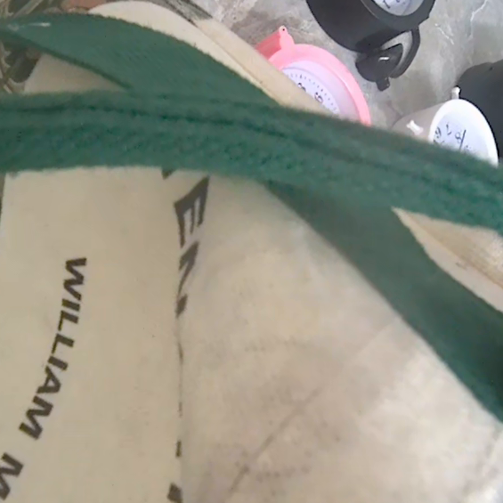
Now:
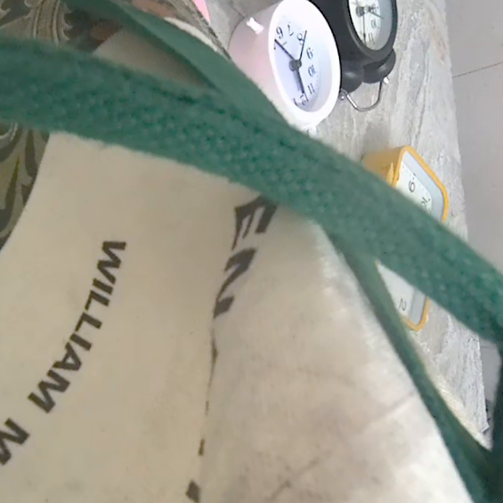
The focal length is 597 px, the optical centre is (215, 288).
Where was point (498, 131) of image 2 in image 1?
out of view
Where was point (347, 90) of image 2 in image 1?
out of view
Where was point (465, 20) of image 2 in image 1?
out of view
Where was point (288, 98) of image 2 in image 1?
hidden
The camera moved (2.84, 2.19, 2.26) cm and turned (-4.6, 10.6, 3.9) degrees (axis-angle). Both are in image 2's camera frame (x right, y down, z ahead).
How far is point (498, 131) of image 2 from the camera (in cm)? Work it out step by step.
In image 1: out of view, so can't triangulate
Depth by eye ≈ 70.6 cm
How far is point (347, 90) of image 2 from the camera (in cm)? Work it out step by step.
In image 1: out of view, so can't triangulate
Depth by eye ≈ 53.1 cm
